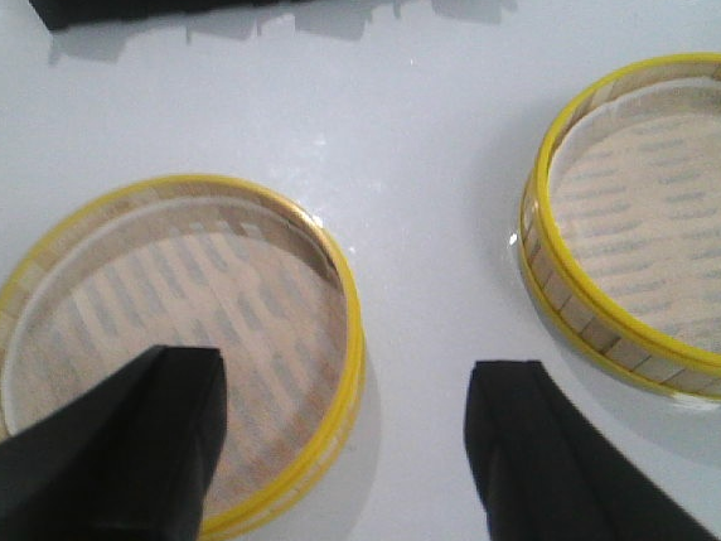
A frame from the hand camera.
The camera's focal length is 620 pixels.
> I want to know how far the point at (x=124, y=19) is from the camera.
Depth: 54.3cm.
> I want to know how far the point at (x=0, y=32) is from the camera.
Depth: 54.8cm.
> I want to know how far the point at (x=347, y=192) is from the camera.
Depth: 46.0cm.
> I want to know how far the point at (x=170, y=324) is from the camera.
Depth: 41.1cm.
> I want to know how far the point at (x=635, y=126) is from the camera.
Depth: 43.0cm.
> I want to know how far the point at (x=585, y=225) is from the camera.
Depth: 40.0cm.
